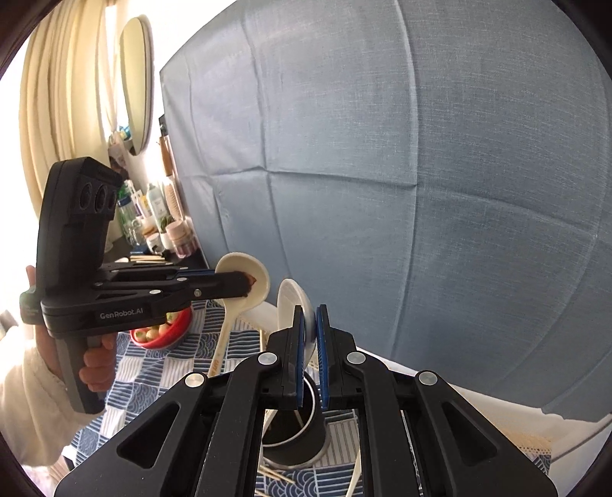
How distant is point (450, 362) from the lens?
27.9 centimetres

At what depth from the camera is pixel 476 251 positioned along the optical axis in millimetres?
193

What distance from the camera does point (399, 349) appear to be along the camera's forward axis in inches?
13.29

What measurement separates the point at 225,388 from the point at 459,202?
0.23 meters

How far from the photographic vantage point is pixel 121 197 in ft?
2.54

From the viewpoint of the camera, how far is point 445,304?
0.801ft

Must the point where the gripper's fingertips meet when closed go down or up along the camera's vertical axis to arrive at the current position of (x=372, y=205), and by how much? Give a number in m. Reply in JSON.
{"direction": "up", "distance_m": 0.091}

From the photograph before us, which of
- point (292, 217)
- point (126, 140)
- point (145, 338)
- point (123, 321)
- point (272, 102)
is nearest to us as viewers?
point (123, 321)

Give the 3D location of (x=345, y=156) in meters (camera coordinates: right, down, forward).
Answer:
(0.044, -0.108, 0.241)

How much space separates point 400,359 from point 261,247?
0.32 meters

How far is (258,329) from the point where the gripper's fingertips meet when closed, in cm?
39.1

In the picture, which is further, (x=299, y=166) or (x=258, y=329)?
(x=258, y=329)

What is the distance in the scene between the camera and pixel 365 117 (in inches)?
8.10

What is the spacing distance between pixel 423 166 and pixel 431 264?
107mm

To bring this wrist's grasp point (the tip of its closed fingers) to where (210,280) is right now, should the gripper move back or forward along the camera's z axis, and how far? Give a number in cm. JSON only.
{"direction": "forward", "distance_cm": 2.2}

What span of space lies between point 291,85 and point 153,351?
0.59 metres

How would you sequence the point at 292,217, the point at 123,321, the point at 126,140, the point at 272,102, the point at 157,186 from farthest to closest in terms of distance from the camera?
the point at 126,140, the point at 157,186, the point at 292,217, the point at 272,102, the point at 123,321

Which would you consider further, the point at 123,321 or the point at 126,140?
the point at 126,140

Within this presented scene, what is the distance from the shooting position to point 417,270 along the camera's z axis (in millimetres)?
251

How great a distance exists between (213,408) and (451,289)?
261mm

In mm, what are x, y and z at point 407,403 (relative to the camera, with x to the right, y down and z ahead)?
(35, 51, 64)

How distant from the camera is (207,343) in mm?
459

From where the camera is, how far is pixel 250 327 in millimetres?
492

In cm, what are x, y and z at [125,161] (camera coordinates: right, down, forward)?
(-91.3, -47.4, 87.0)

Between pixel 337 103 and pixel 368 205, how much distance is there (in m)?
0.12

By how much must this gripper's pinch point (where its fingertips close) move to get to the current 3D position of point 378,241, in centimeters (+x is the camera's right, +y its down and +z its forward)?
(8.5, -5.2, 13.9)

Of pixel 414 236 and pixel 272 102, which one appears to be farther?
pixel 272 102
